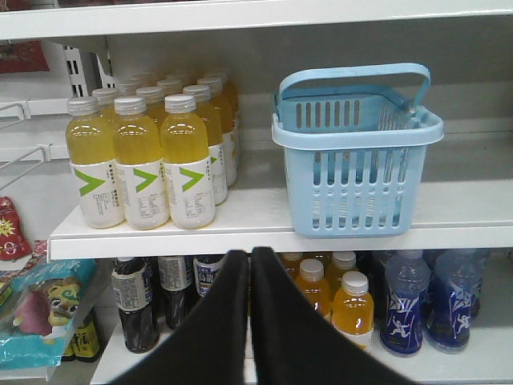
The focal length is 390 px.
1. The distance from the gripper fingertips to the basket handle at (394, 68) is what, in millimetres? Answer in a sentence.
The fingertips are 381 mm from the basket handle at (394, 68).
